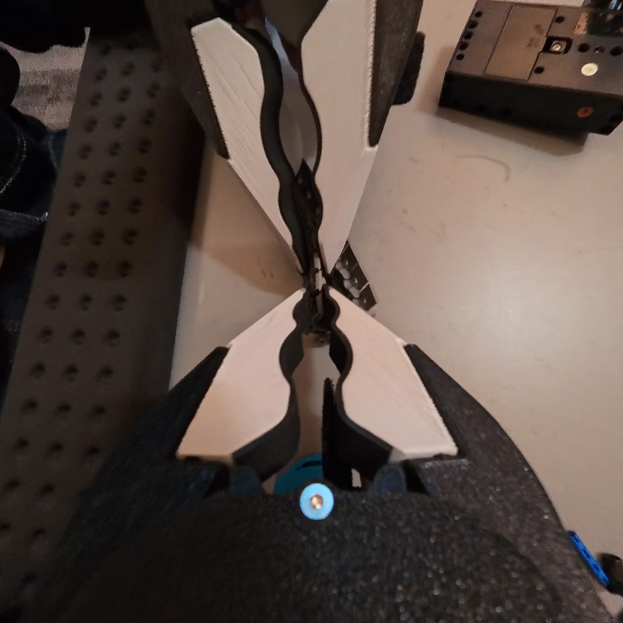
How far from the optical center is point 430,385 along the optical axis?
7.8 cm

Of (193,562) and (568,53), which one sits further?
(568,53)

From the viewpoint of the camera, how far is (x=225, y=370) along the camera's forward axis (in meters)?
0.09

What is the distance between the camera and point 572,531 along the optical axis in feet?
0.46

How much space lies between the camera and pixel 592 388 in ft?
0.51

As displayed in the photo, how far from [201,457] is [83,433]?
5.85 inches

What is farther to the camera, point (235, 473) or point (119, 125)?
point (119, 125)

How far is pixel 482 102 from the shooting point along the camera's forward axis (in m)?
0.19

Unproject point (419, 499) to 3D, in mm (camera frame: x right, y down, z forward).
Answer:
(20, 34, 50)

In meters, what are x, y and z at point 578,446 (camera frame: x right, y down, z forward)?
(0.147, 0.075, 0.149)

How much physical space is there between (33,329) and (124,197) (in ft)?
0.33

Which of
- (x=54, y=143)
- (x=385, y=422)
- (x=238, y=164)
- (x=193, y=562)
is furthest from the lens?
(x=54, y=143)

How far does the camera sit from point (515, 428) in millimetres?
155

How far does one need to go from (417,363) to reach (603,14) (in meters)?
0.24

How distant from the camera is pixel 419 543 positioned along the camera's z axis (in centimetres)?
4.4

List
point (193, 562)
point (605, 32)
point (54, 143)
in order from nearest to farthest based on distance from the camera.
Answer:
point (193, 562) → point (605, 32) → point (54, 143)

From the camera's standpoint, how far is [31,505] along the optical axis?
0.517ft

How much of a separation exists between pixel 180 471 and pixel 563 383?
0.20 meters

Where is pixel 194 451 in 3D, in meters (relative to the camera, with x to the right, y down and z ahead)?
(-0.026, 0.032, 0.064)

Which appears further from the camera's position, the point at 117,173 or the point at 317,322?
the point at 117,173

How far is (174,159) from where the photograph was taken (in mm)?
199

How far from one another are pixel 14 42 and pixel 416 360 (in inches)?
15.22

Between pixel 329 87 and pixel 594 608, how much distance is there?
0.466 ft
